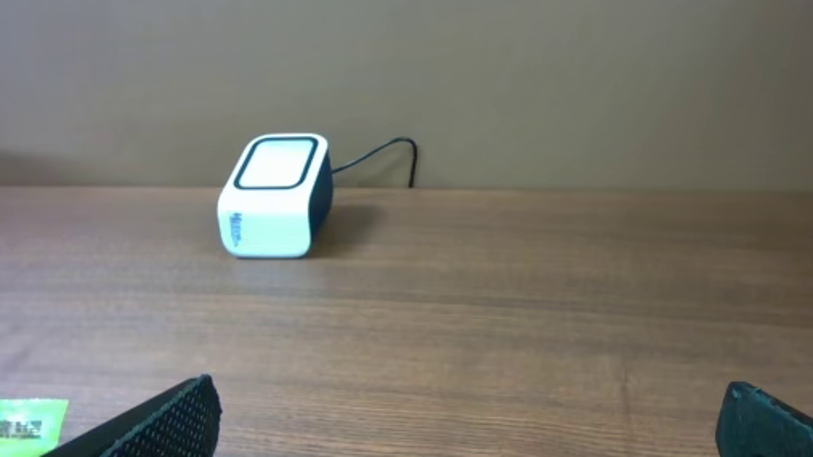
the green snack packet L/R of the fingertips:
Left
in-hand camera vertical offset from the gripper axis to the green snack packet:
Down by 0.16 m
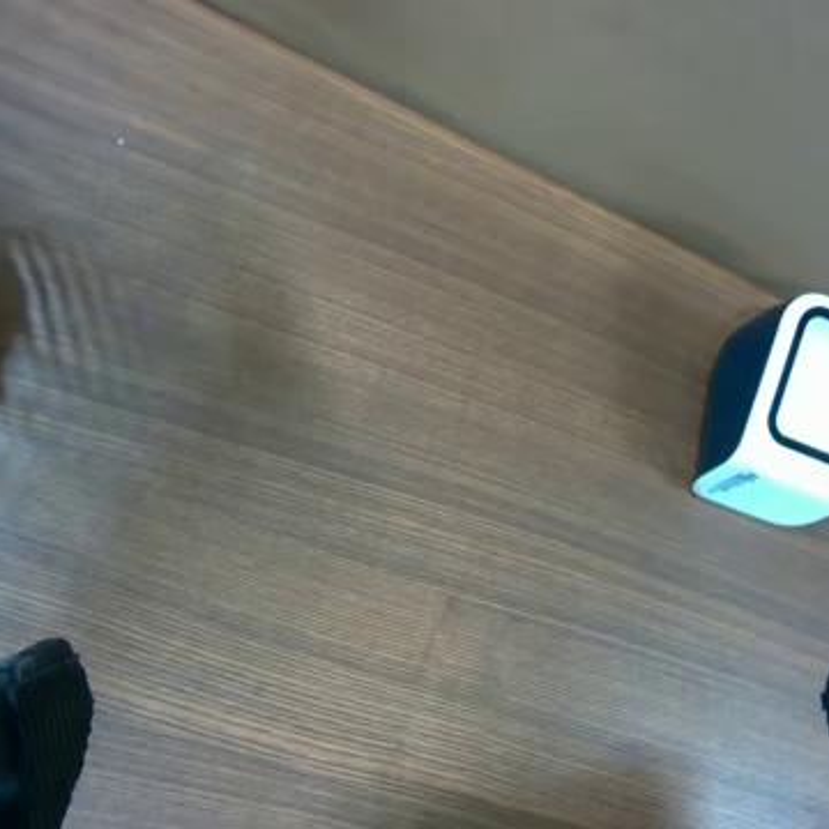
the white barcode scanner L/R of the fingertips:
Right
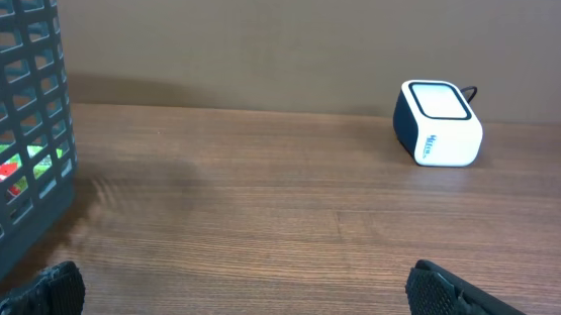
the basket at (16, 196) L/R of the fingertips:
Left
